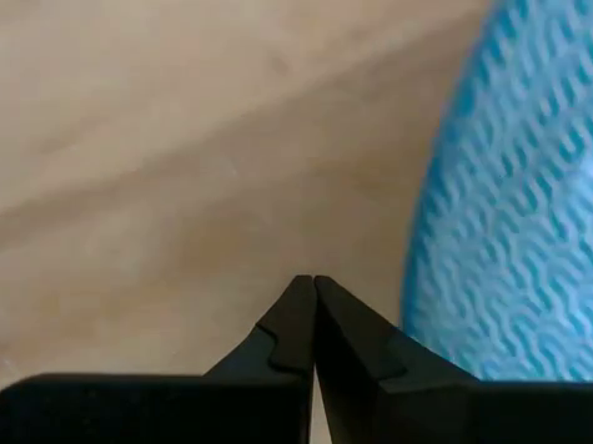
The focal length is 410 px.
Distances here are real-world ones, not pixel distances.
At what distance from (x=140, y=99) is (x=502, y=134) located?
0.312 ft

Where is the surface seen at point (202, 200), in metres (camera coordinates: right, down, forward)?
(-0.025, -0.006, 0.107)

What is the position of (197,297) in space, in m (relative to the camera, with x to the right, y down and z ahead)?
(-0.027, 0.020, 0.108)

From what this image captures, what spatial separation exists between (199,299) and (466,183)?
0.254 ft

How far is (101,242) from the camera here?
0.102m

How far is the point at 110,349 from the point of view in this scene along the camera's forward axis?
10.3 centimetres

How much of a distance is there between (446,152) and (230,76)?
61 mm

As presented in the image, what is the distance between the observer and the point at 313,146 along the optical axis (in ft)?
0.372

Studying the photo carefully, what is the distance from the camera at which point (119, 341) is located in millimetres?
104

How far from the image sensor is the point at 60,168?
98 mm

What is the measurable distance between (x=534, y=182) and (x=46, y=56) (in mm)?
131

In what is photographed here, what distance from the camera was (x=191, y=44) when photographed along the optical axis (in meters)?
0.105

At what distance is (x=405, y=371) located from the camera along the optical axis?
60 mm

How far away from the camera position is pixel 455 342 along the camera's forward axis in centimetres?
11.3

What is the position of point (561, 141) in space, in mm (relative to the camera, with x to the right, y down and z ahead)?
(69, -21, 112)

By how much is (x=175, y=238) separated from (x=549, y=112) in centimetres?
10.4

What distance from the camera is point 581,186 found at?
0.375 feet
